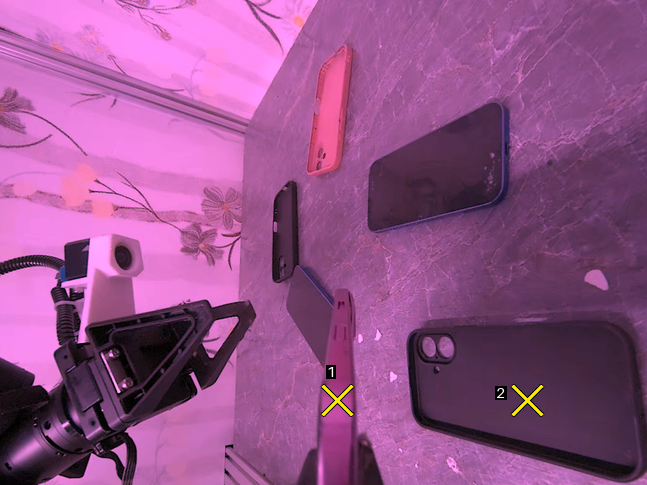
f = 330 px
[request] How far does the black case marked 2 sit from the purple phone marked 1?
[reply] Around 181 mm.
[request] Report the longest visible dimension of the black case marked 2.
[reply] around 152 mm
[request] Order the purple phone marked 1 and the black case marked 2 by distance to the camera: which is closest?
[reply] Pretty sure it's the purple phone.
